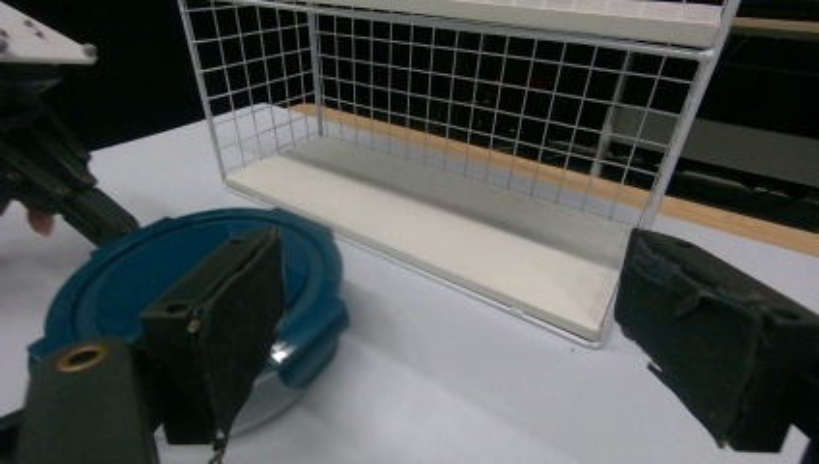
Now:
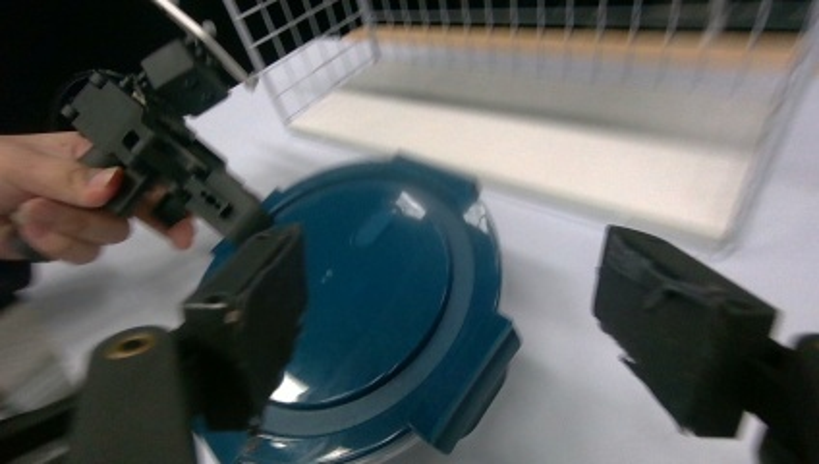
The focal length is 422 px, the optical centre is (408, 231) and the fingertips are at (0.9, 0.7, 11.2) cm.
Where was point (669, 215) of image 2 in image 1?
[553, 310]
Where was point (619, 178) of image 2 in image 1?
[518, 273]
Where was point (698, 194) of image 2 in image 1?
[578, 297]
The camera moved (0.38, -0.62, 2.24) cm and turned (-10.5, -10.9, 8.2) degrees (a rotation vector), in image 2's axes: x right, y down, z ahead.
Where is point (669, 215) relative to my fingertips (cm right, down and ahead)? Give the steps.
Same point in image 1: (553, 310)
Lens distortion: small, but the point shifts too little to triangulate reliably
Depth ≈ 24.7 cm
Right of the camera = (x − centre x) × depth / focal length = (669 − 408) × 24.7 / 422 = 15.3 cm
Down from the camera = (y − centre y) × depth / focal length = (215 − 231) × 24.7 / 422 = -0.9 cm
From the fingertips = (right, down, depth) − fingertips = (15.3, -0.9, 24.7) − (0.9, 0.7, 11.2) = (14.4, -1.6, 13.5) cm
Is that point where the fingertips would close? no
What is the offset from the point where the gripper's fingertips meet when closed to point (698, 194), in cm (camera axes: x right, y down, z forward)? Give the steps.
Same point in image 1: (578, 297)
Lens distortion: small, but the point shifts too little to triangulate reliably
Depth ≈ 25.4 cm
Right of the camera ≈ 17.6 cm
Down from the camera ≈ -2.3 cm
From the fingertips = (right, down, depth) − fingertips = (17.6, -2.3, 25.4) − (0.9, 0.7, 11.2) = (16.7, -3.0, 14.2) cm
Is that point where the fingertips would close? no
